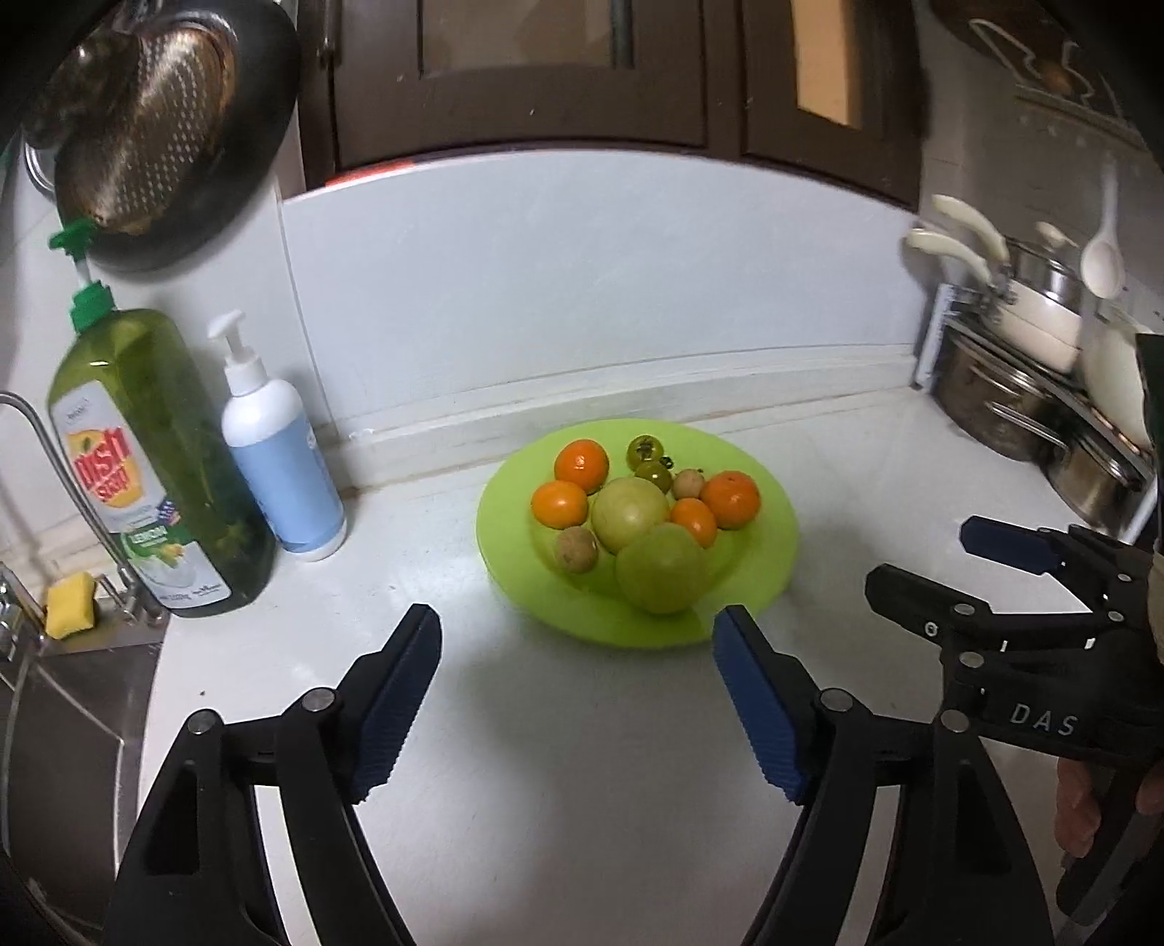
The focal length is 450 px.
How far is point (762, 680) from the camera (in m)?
0.081
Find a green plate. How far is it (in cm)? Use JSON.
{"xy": [754, 559], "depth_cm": 27.0}
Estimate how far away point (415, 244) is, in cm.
26.9
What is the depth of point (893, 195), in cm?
39.7
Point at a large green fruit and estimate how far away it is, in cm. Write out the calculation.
Location: (660, 573)
Endpoints: (628, 600), (697, 544)
Size in pixels = √((697 − 628)² + (600 − 544)²) = 89 px
Real size ≈ 4.7 cm
Distance = focal length × real size ÷ size in pixels = 450 × 4.7 ÷ 89 = 23.8 cm
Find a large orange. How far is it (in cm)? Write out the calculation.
Location: (729, 494)
Endpoints: (716, 474), (749, 522)
Size in pixels = √((749 − 716)² + (522 − 474)²) = 58 px
Real size ≈ 3.9 cm
Distance = focal length × real size ÷ size in pixels = 450 × 3.9 ÷ 58 = 30.3 cm
